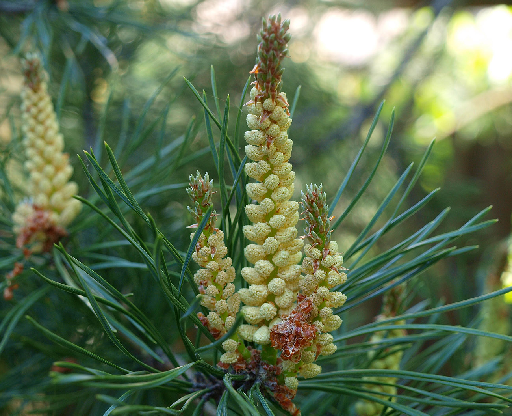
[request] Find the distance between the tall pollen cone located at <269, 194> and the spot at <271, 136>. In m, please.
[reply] 0.017 m.
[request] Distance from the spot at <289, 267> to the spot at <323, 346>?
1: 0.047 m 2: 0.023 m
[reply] 2
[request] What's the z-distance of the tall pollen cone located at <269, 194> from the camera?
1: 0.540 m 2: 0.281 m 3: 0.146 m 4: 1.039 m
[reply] 3
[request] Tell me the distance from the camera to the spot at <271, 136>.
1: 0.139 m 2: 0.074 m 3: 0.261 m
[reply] 1
